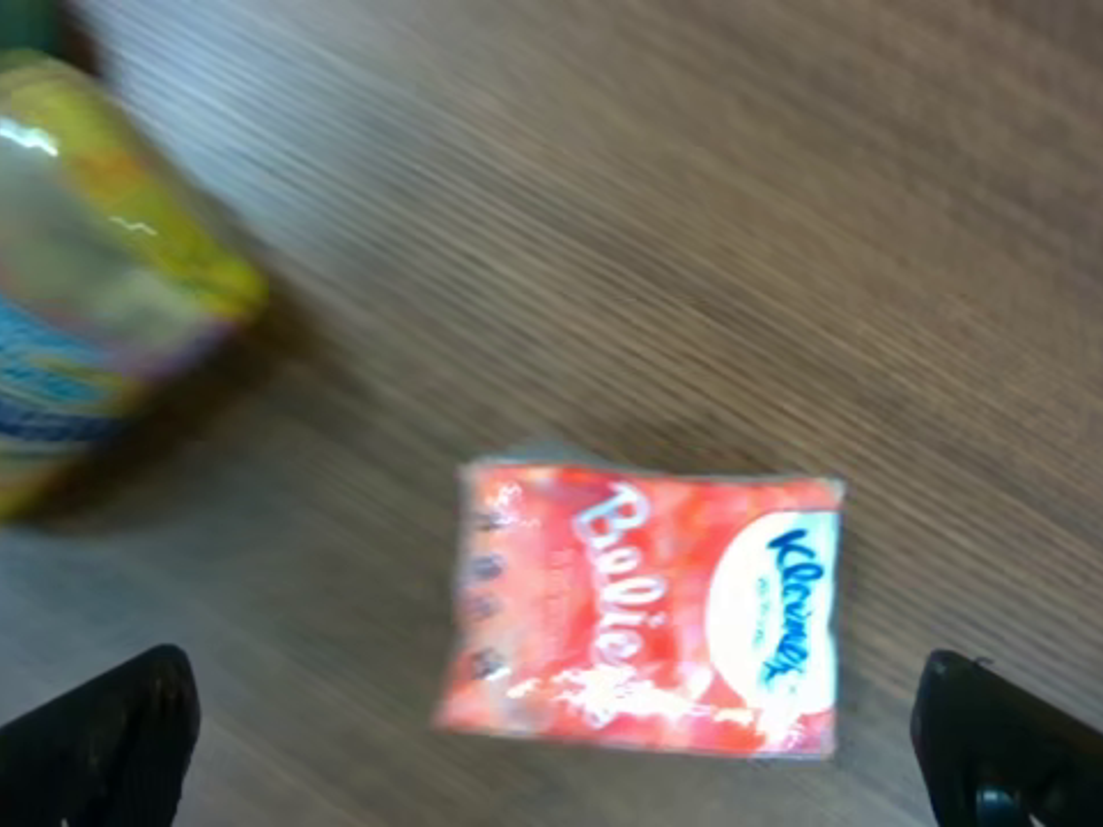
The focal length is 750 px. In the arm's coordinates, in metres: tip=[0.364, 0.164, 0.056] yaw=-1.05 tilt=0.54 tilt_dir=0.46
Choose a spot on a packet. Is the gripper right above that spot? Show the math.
Packet: pixel (646, 577)
Spot straight below the gripper: (548, 631)
Error right in the picture: about 0.018 m
Error up in the picture: about 0.009 m
Picture right, in the arm's axes = (cos(yaw), sin(yaw)) = (cos(-1.05), sin(-1.05)) = (0.498, -0.867)
Picture up, in the arm's axes = (-sin(yaw), cos(yaw)) = (0.867, 0.498)
Move = error right * picture right + error up * picture up = 0.018 * (0.498, -0.867) + 0.009 * (0.867, 0.498) = (0.017, -0.011) m
New position = tip + move = (0.364, 0.164) + (0.017, -0.011) = (0.381, 0.153) m
Length of the move = sqrt(0.017^2 + (-0.011)^2) = 0.02025 m
Lined up (within 0.02 m)? 0.02025 >= 0.02, so no
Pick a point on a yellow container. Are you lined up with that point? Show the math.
Yellow container: pixel (40, 279)
Spot straight below the gripper: (548, 631)
Error right in the picture: about -0.084 m
Error up in the picture: about 0.059 m
Picture right, in the arm's axes = (cos(yaw), sin(yaw)) = (cos(-1.05), sin(-1.05)) = (0.498, -0.867)
Picture up, in the arm's axes = (-sin(yaw), cos(yaw)) = (0.867, 0.498)
Move = error right * picture right + error up * picture up = -0.084 * (0.498, -0.867) + 0.059 * (0.867, 0.498) = (0.009, 0.102) m
New position = tip + move = (0.364, 0.164) + (0.009, 0.102) = (0.373, 0.266) m
Length of the move = sqrt(0.009^2 + 0.102^2) = 0.102 m
Lined up (within 0.02 m)? 0.102 >= 0.02, so no
